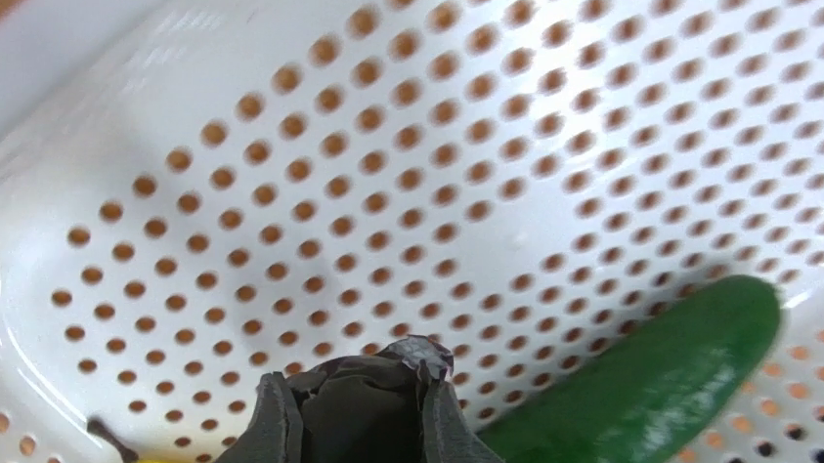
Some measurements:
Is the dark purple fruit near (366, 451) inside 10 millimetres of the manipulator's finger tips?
No.
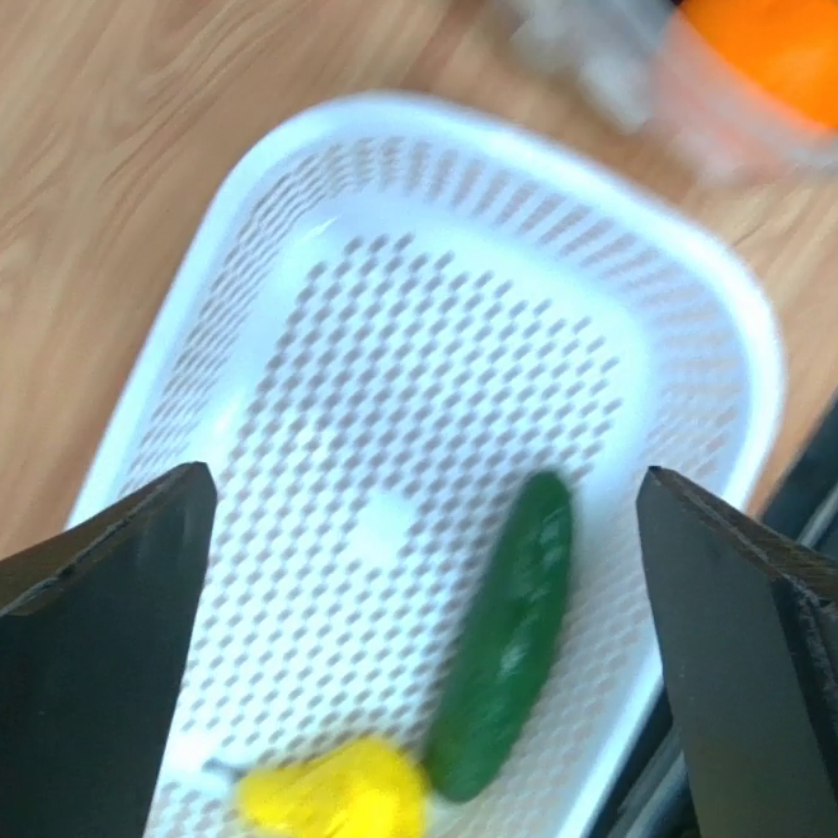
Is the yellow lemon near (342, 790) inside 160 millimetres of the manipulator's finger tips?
No.
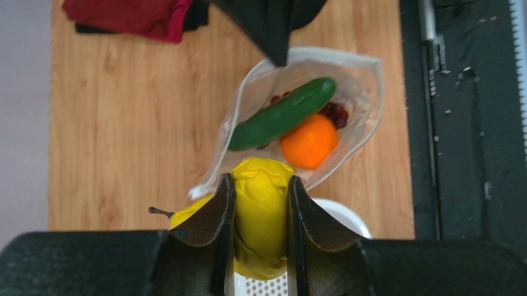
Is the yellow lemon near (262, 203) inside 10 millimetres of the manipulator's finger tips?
No.
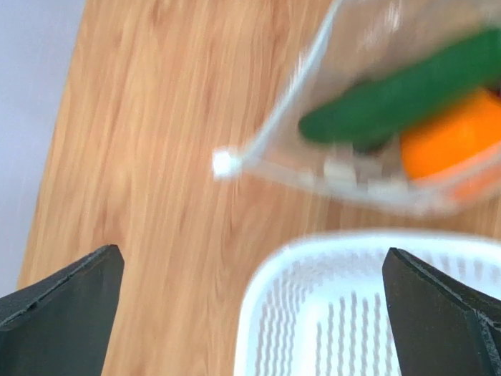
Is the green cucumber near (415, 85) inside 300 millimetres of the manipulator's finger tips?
Yes.
